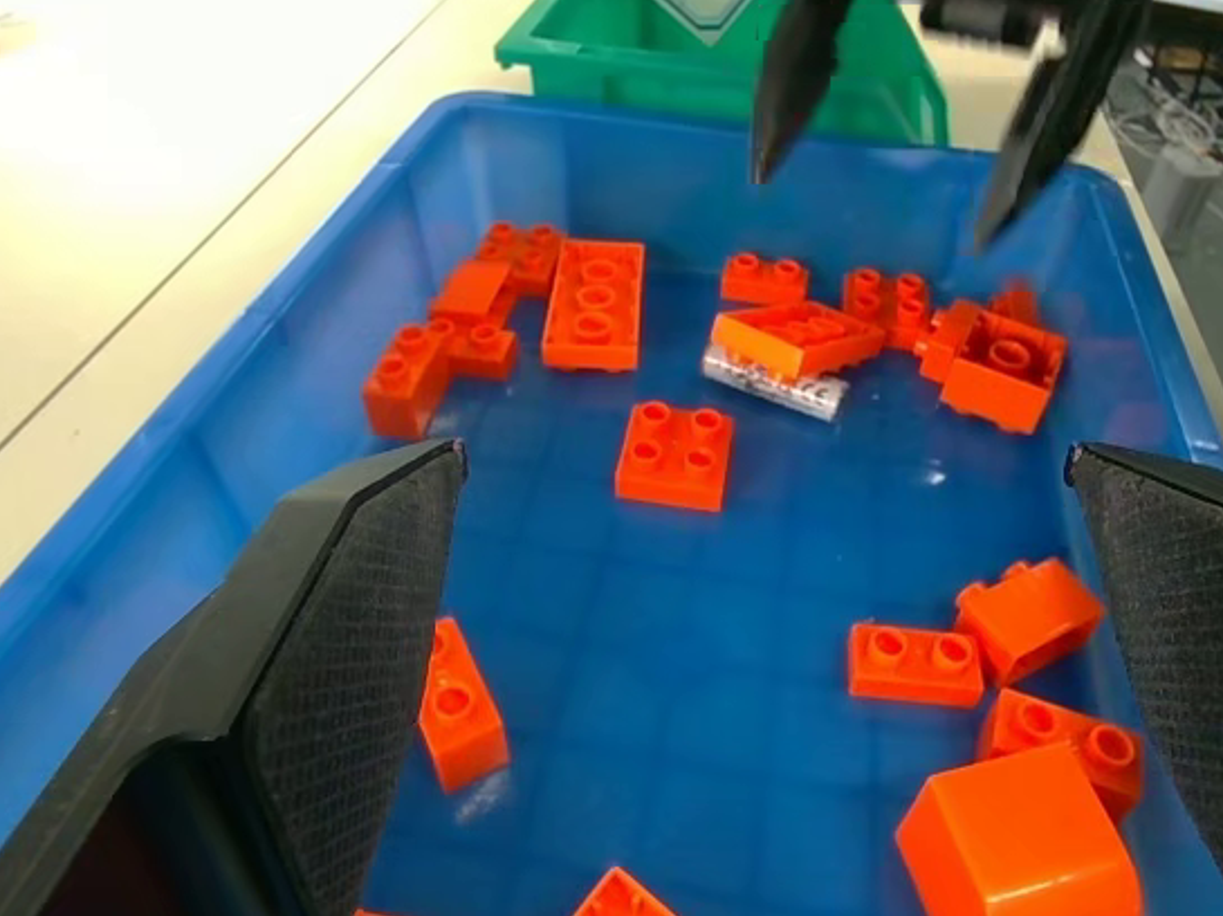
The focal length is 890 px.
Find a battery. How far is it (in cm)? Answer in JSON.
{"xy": [770, 385], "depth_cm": 27.7}
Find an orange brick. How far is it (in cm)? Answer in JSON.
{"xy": [799, 333], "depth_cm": 27.6}
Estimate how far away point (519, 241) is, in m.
0.326
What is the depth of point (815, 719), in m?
0.208
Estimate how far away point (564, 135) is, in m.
0.311
